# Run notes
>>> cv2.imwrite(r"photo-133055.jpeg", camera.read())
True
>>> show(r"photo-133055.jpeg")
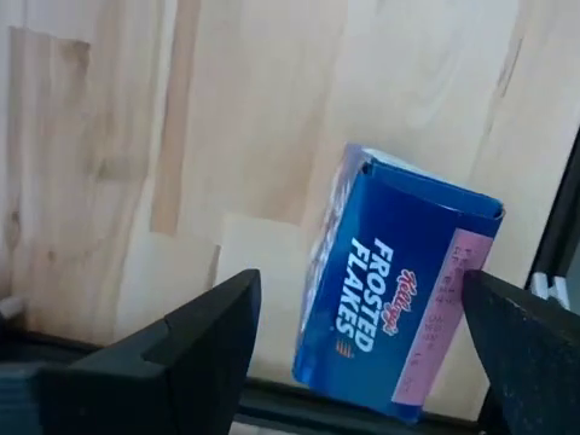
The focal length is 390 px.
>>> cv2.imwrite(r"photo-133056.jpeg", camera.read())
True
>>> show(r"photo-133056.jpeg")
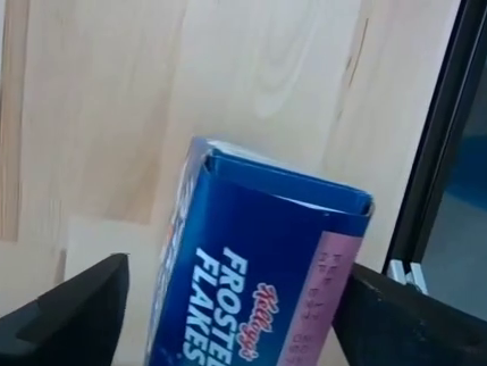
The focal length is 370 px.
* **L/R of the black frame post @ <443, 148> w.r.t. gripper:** right
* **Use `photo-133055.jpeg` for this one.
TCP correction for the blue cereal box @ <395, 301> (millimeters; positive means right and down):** [8, 5]
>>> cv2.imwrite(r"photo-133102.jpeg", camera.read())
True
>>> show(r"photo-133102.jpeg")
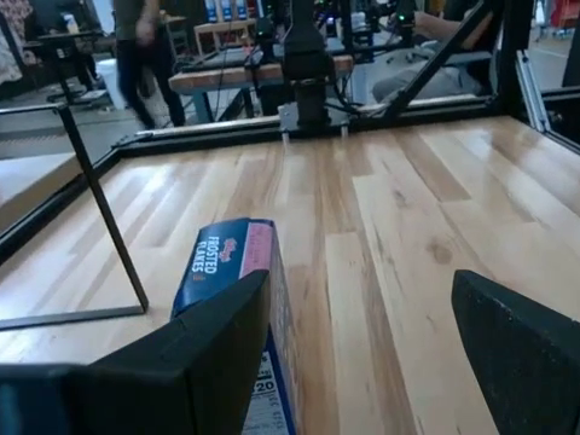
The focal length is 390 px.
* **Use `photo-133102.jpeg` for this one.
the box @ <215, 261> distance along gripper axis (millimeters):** 59
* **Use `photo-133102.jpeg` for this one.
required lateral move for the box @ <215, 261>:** left
